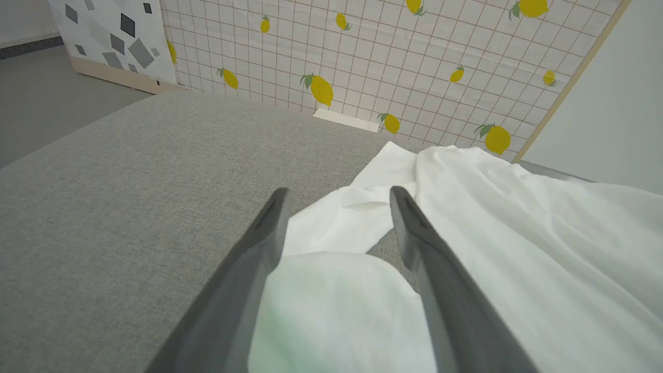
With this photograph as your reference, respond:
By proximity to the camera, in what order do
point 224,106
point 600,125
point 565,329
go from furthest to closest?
point 600,125
point 224,106
point 565,329

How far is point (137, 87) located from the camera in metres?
1.03

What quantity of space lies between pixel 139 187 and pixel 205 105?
0.586 ft

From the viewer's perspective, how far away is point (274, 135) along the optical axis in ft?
1.03

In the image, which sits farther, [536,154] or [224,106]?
[536,154]

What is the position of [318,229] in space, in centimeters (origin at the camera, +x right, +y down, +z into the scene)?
(-0.9, 4.1, 19.8)

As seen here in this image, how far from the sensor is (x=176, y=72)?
3.122 feet

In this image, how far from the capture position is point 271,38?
797mm

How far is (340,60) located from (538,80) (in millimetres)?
561

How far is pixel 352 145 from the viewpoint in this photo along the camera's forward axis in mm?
324

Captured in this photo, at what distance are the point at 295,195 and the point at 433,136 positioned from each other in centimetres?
74.3

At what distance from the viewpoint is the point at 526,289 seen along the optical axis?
0.20 metres

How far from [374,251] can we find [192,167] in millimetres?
186

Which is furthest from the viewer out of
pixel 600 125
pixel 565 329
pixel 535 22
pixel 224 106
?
pixel 600 125

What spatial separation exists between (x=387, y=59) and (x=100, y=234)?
0.77 m

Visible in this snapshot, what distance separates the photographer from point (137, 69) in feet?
3.21

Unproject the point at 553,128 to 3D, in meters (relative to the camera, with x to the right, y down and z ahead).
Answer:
(0.828, -0.178, 0.912)

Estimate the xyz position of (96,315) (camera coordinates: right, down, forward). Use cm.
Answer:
(-13.1, 7.9, 13.6)

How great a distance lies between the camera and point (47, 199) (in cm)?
19.5

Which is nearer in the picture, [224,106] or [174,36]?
[224,106]

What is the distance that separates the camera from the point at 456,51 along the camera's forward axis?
0.69m

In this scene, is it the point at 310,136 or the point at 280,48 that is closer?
the point at 310,136

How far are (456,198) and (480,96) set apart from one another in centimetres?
63.7
